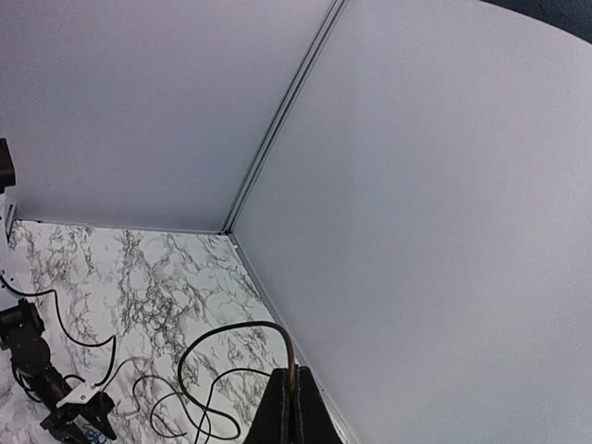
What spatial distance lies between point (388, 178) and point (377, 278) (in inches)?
8.44

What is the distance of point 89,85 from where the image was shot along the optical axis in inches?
25.06

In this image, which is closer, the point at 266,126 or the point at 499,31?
the point at 499,31

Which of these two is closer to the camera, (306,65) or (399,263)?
(399,263)

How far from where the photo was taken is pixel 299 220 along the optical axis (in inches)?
33.98

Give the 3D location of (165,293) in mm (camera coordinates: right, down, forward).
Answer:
(-313, 189, 755)

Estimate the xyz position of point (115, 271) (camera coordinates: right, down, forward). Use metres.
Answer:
(-0.440, 0.133, 0.723)

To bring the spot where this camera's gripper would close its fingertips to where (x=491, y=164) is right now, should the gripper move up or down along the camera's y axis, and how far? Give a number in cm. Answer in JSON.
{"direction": "up", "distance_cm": 15.0}

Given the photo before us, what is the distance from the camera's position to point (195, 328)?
71.2cm

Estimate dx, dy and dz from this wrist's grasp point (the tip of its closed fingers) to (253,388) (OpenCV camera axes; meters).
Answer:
(-0.079, 0.328, 0.553)

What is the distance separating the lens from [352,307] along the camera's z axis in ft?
2.29

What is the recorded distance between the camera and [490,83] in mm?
479

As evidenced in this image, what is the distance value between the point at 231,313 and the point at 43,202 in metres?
0.64

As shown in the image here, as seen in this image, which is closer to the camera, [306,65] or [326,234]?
[326,234]

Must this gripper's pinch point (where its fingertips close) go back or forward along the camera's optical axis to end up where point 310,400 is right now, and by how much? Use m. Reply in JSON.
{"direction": "back", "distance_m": 0.021}

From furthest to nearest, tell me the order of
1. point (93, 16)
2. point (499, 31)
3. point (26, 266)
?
point (26, 266) > point (93, 16) > point (499, 31)

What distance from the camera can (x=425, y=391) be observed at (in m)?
0.53

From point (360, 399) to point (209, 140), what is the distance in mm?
811

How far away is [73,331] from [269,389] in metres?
0.66

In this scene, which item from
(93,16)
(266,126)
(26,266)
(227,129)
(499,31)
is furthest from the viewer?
(266,126)

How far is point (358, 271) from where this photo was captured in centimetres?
69.8

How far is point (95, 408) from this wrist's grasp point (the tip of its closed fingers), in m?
0.39

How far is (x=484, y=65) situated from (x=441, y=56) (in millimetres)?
102

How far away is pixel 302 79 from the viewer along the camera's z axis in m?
0.90

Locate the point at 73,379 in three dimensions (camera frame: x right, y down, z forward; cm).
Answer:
(-40.5, 30.2, 45.4)

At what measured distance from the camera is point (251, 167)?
41.41 inches

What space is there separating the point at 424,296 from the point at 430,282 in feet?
0.10
